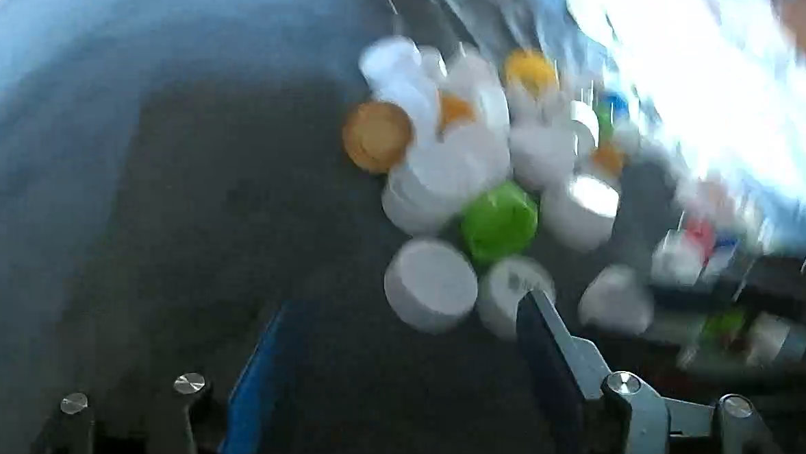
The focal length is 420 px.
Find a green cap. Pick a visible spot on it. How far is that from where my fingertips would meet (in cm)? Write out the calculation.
Where the fingertips would meet: at (401, 303), depth ≈ 13.1 cm
Green cap: at (498, 220), depth ≈ 15.7 cm
Forward = object depth - fingertip depth = 15.7 - 13.1 = 2.6 cm
Right of the fingertips ≈ 3.6 cm
Down from the fingertips ≈ -2.4 cm
Distance = √(forward² + right² + down²) = √(2.6² + 3.6² + (-2.4)²) = 5.0 cm
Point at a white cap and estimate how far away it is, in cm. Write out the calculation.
Pixel: (429, 294)
Edges: (397, 252), (464, 319)
Size in pixels = √((464 - 397)² + (319 - 252)²) = 95 px
Real size ≈ 3.2 cm
Depth = focal length × real size / size in pixels = 420 × 3.2 / 95 = 14.1 cm
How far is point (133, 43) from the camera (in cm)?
17.5
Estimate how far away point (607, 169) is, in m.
0.25
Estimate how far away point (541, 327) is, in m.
0.10
